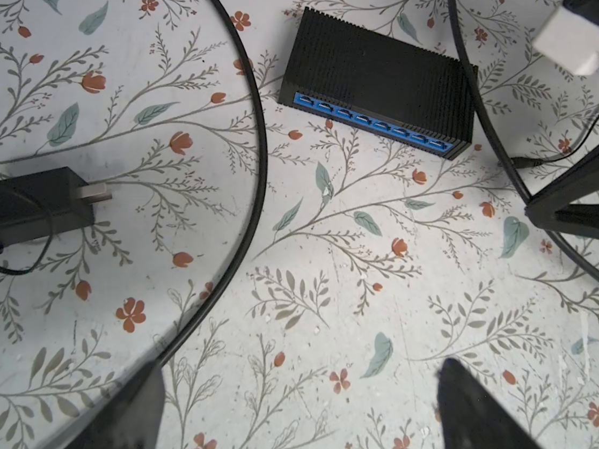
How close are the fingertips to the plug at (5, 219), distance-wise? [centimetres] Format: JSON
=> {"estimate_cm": 18.1}
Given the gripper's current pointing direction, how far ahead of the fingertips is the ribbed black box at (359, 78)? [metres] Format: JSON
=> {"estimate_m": 0.199}
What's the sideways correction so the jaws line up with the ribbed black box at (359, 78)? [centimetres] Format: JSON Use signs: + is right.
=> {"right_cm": 4.6}
